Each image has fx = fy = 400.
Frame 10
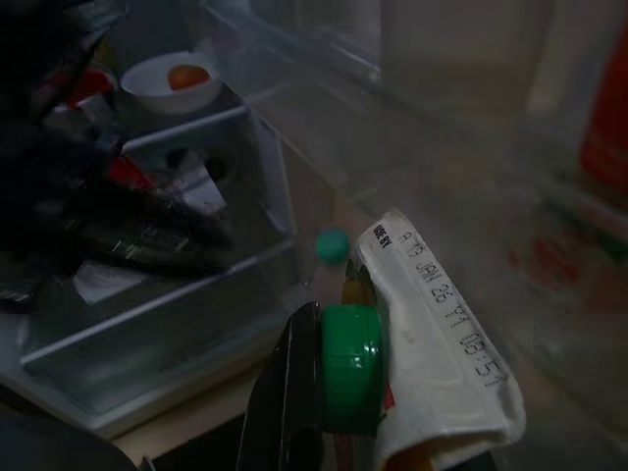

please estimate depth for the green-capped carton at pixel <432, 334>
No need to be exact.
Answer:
74 mm
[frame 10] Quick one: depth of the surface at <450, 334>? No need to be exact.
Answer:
73 mm
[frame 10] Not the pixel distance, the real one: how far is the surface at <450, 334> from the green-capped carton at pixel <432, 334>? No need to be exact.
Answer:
3 mm
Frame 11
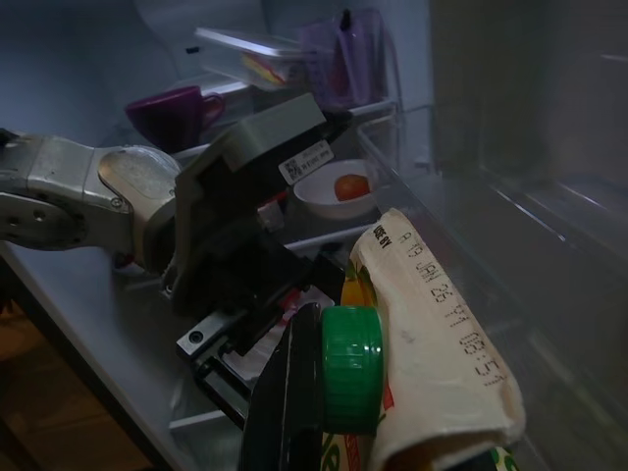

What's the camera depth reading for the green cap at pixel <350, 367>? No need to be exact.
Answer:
75 mm
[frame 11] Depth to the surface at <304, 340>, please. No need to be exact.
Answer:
79 mm
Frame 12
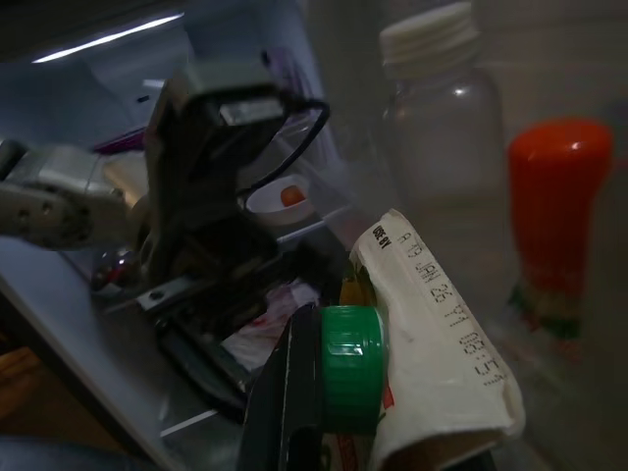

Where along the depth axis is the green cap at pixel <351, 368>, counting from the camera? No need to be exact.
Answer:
74 mm
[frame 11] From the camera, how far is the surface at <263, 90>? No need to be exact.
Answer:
530 mm
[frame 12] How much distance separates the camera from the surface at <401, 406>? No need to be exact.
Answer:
67 mm
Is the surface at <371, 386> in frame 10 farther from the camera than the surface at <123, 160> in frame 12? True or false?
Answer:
false
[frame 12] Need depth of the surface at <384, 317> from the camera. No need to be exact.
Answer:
82 mm
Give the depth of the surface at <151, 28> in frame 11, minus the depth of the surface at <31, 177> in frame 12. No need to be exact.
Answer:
324 mm
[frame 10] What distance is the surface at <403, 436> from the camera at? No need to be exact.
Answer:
66 mm
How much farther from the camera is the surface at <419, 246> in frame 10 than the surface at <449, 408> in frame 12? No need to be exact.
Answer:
28 mm
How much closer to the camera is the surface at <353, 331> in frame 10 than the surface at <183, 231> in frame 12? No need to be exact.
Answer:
103 mm
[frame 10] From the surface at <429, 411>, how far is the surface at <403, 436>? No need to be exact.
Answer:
6 mm
